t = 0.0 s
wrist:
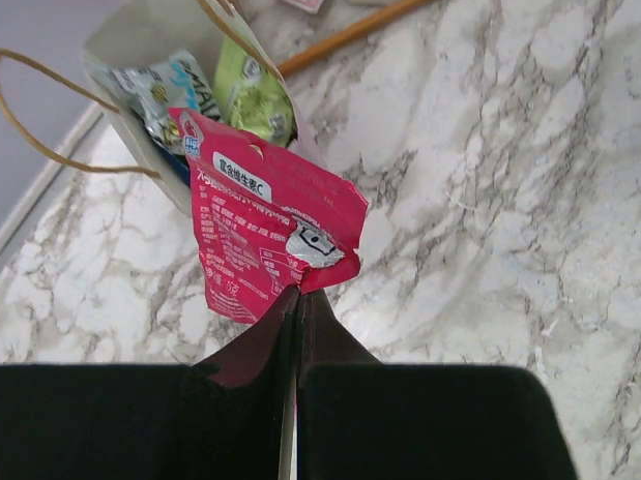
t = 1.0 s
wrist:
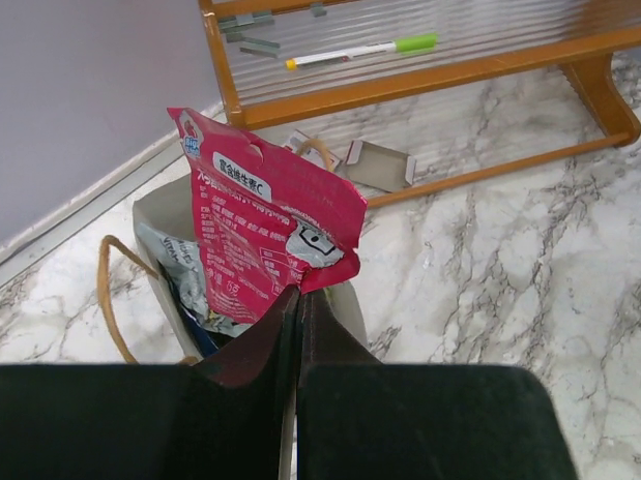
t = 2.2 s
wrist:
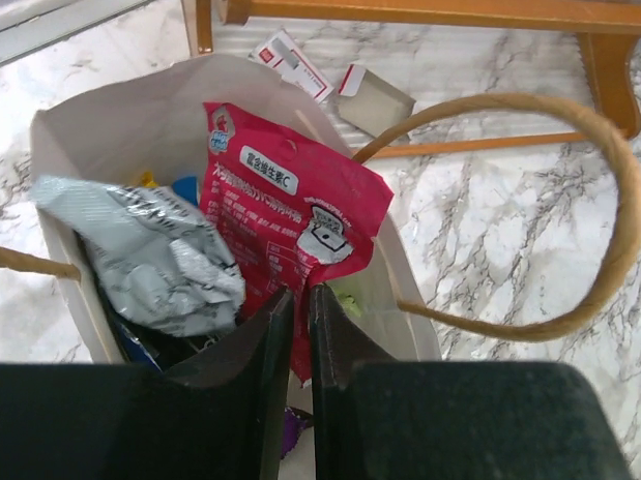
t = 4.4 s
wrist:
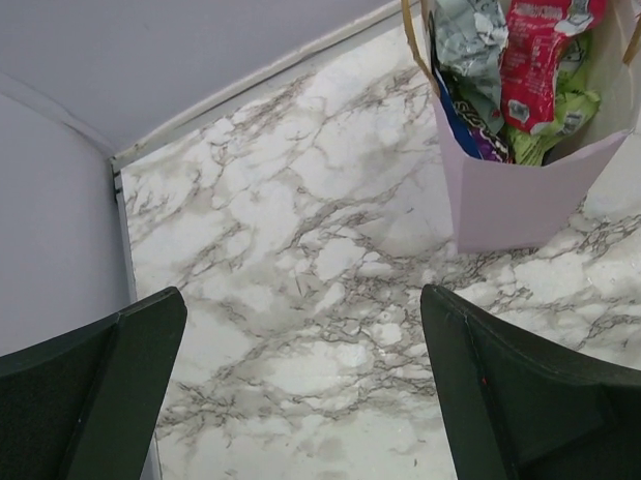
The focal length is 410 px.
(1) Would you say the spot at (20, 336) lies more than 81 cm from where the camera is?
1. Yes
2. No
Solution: 2
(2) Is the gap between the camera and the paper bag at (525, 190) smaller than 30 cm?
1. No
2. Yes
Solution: 2
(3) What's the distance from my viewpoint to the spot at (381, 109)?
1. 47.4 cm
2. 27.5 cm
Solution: 1
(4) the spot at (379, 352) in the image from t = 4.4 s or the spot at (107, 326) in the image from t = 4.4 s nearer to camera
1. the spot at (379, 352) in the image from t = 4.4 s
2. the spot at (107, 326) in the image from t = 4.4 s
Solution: 2
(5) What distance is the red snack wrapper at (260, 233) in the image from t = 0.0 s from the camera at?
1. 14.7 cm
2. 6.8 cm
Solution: 1
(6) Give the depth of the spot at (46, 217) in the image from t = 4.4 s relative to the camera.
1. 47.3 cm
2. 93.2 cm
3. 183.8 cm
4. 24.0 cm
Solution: 1
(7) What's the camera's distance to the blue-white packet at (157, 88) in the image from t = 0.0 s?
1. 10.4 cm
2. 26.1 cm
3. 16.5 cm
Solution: 2
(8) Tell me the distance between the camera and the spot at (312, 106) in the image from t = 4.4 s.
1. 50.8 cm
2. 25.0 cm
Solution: 1
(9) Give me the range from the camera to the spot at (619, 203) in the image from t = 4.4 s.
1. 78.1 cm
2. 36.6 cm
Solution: 2
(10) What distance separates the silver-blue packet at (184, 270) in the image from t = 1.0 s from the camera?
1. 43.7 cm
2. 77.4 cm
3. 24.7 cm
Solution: 3
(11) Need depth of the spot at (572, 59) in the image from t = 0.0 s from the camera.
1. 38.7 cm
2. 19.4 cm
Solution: 1
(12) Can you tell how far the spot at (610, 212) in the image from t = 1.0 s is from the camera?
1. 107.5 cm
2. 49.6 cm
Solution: 2
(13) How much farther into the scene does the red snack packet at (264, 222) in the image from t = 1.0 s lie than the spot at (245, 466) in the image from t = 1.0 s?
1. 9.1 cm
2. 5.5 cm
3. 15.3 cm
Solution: 1
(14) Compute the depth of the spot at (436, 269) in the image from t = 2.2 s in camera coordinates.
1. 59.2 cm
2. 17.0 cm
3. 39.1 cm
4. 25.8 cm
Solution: 3
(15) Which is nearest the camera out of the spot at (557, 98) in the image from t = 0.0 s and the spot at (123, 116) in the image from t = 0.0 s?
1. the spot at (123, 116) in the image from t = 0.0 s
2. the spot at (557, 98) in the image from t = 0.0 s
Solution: 1
